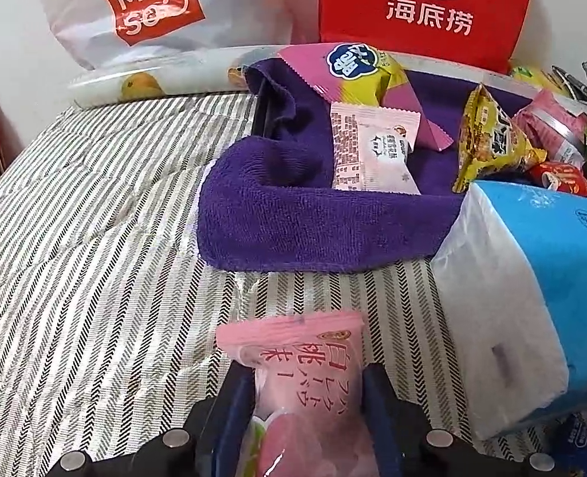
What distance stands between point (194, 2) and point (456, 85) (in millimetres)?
257

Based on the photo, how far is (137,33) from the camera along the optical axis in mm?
283

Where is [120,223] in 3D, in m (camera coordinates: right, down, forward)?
(-0.099, -0.011, 0.186)

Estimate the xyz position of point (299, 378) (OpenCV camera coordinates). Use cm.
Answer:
(0.2, 4.0, 9.7)

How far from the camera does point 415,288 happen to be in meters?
0.15

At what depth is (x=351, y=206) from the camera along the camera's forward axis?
0.14 m

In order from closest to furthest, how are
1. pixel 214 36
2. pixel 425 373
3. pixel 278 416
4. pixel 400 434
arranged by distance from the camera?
1. pixel 400 434
2. pixel 278 416
3. pixel 425 373
4. pixel 214 36

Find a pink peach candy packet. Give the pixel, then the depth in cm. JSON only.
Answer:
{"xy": [307, 411], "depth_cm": 9.2}

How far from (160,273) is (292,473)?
0.359ft

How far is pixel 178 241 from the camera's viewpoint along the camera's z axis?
175 mm

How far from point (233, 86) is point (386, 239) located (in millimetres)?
236

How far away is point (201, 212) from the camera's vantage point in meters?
0.15

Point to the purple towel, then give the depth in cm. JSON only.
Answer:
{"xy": [312, 222], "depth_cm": 14.3}

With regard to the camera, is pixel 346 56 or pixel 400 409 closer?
pixel 400 409

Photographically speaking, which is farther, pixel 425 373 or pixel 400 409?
pixel 425 373

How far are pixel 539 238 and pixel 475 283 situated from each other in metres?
0.03

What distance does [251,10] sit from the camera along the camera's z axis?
29.2cm

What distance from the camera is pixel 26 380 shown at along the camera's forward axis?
0.370ft

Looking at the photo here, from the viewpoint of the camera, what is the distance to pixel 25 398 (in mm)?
106
